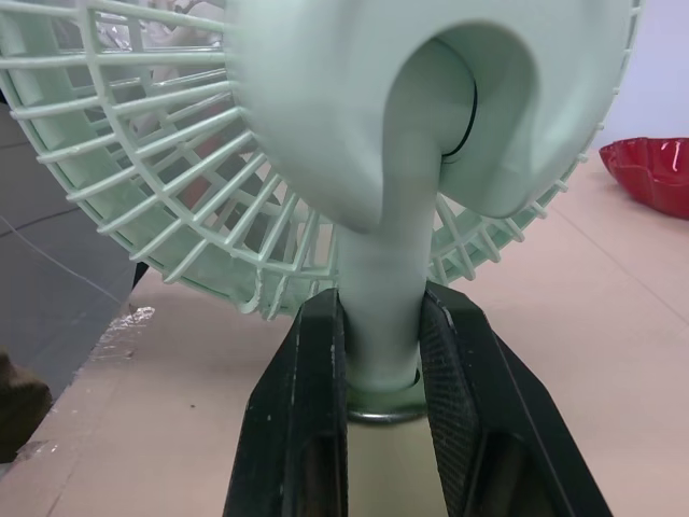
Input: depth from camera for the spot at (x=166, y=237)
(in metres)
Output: Somewhere near 0.086 metres.
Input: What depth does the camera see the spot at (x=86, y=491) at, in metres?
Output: About 0.174 metres.
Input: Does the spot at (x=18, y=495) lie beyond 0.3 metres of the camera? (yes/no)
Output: no
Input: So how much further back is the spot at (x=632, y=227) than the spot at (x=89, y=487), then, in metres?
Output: Around 0.231 metres, I think.
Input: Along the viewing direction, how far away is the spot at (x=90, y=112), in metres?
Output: 0.081 metres from the camera.
